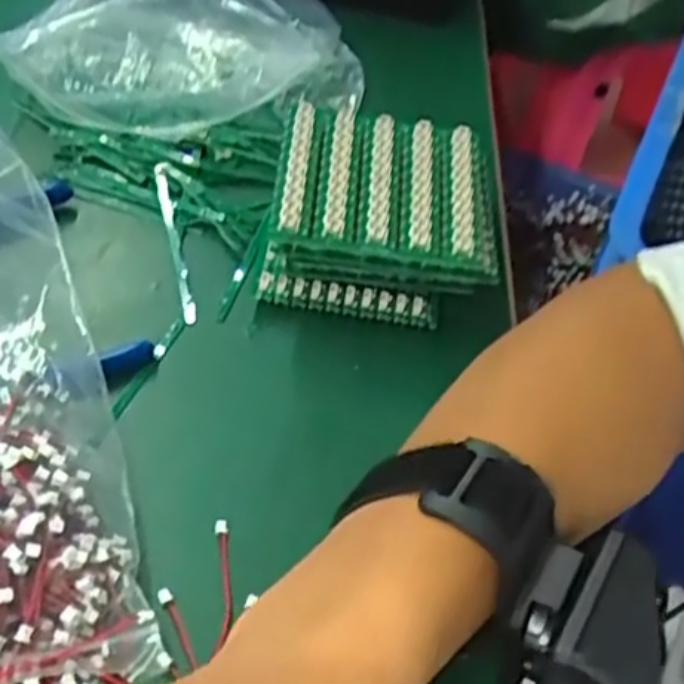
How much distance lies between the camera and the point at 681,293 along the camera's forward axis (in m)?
0.308

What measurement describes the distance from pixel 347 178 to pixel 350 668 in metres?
0.219

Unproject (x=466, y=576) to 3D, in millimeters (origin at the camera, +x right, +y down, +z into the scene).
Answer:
(32, 60, 221)

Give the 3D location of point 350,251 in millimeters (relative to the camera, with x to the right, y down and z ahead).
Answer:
(4, -37, 347)

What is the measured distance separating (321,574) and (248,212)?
0.732 feet

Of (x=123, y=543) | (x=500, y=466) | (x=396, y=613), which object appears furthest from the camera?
(x=123, y=543)

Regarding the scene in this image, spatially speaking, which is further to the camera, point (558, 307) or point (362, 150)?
point (362, 150)

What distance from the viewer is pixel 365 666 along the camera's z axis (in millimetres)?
201

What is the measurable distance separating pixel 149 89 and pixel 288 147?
0.114m

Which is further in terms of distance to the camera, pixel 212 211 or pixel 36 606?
pixel 212 211

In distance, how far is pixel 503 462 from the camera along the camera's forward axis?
250 mm

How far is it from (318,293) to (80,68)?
0.187m

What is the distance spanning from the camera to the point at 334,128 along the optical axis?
15.18 inches

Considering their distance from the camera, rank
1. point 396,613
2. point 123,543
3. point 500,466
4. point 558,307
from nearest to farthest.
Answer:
point 396,613, point 500,466, point 123,543, point 558,307

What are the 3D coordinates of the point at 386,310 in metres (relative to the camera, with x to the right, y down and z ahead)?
(0.020, -0.014, 0.374)

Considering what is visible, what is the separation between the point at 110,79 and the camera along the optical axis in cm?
44.6

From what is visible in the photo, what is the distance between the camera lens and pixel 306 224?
13.83 inches

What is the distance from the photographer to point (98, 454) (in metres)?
0.310

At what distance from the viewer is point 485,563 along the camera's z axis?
0.228 meters

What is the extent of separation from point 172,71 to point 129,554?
10.29 inches

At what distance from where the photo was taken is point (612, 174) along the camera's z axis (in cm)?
201.6

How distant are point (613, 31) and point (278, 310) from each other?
1000 mm
